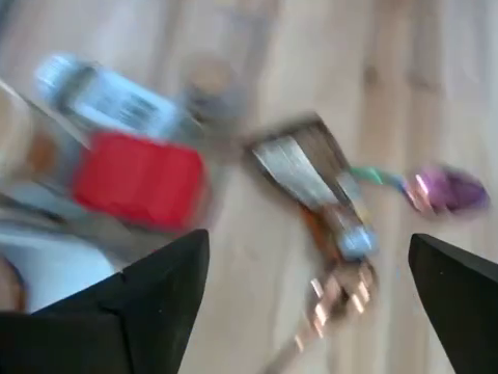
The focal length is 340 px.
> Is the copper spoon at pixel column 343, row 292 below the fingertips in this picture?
Yes.
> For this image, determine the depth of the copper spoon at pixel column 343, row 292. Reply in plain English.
Measured from the camera, the copper spoon at pixel column 343, row 292 is 26.9 cm away.
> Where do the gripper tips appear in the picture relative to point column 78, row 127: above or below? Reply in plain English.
The gripper tips appear below point column 78, row 127 in the picture.
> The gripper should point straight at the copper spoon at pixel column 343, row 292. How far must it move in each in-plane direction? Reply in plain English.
The in-plane displacement between the gripper axis and the copper spoon at pixel column 343, row 292 amounts to 4.0 cm to the right and 11.5 cm down.
